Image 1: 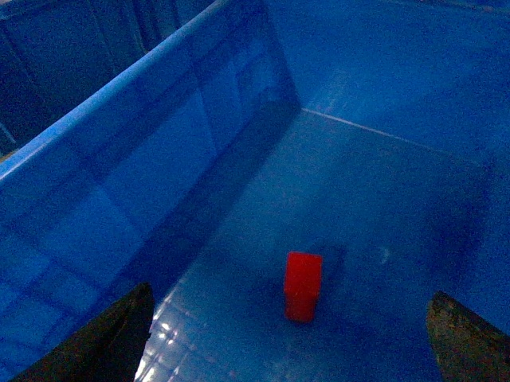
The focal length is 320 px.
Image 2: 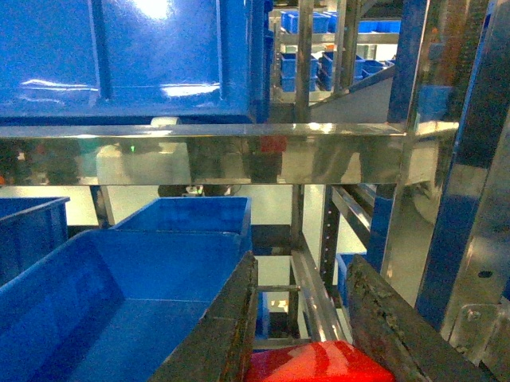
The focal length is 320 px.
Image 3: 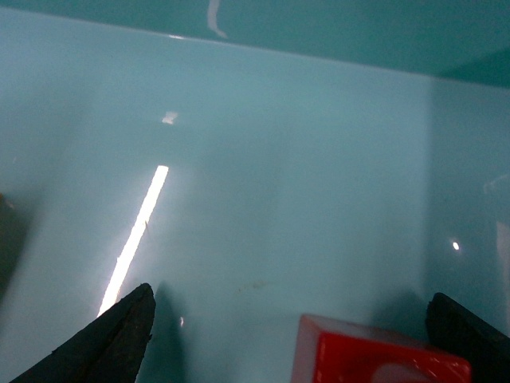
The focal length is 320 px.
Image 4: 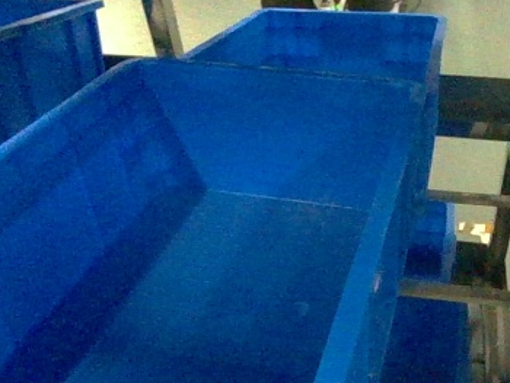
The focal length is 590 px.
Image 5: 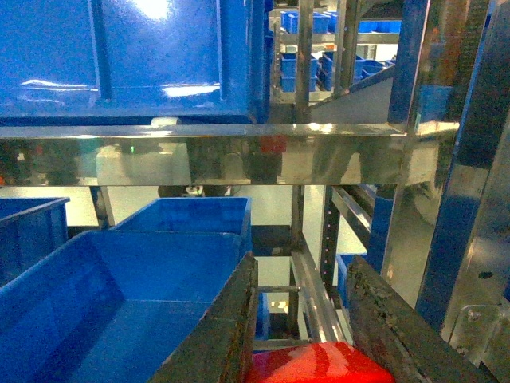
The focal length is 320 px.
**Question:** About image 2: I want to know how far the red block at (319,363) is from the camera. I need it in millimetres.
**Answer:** 70 millimetres

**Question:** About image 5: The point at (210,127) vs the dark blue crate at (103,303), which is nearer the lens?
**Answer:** The point at (210,127)

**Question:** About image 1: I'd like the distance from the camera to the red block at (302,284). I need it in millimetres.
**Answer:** 247 millimetres

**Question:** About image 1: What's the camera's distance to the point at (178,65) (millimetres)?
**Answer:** 292 millimetres

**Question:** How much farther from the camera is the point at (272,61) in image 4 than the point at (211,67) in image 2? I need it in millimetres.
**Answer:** 770 millimetres

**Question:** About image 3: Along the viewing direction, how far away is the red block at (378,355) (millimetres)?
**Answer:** 70 millimetres

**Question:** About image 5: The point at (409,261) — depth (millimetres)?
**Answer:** 267 millimetres

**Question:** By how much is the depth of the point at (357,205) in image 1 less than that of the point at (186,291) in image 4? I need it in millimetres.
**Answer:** 234 millimetres

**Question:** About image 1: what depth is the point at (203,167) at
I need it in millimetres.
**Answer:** 397 millimetres

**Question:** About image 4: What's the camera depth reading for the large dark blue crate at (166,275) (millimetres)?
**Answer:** 621 millimetres

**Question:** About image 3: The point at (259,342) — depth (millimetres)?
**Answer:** 99 millimetres

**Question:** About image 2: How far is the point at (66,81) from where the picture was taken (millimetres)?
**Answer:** 272 millimetres

